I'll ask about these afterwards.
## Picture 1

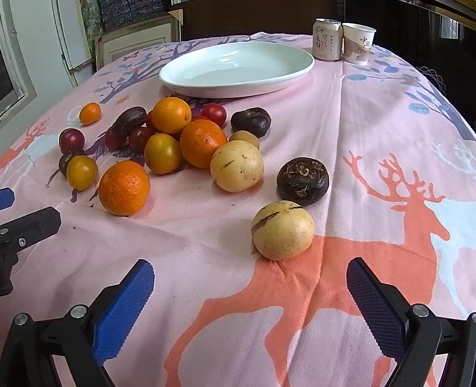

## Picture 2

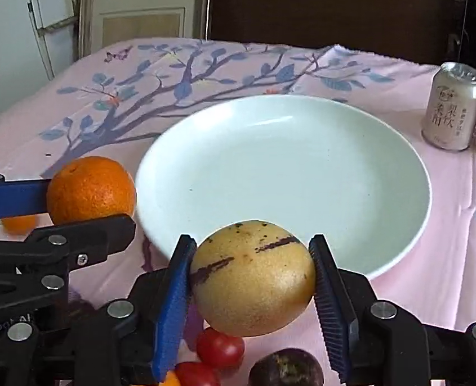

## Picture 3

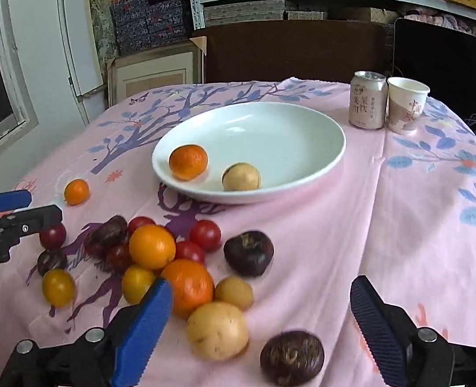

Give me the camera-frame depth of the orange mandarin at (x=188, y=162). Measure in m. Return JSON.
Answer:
{"value_m": 0.315}
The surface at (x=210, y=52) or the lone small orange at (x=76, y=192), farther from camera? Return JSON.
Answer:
{"value": "surface at (x=210, y=52)"}
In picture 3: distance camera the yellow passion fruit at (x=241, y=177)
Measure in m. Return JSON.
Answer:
{"value_m": 0.282}
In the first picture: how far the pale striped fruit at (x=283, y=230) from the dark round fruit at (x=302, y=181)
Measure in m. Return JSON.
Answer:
{"value_m": 0.052}
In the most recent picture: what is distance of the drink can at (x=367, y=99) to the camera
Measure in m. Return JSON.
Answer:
{"value_m": 0.380}
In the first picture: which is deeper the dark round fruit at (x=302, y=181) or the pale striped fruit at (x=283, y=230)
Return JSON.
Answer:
{"value": "dark round fruit"}
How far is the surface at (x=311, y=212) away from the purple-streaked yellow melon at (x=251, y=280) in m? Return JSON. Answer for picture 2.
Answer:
{"value_m": 0.205}
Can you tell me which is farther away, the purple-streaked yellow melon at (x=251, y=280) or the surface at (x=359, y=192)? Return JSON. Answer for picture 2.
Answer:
{"value": "surface at (x=359, y=192)"}
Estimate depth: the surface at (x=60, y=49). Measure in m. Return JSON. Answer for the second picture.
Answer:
{"value_m": 1.337}
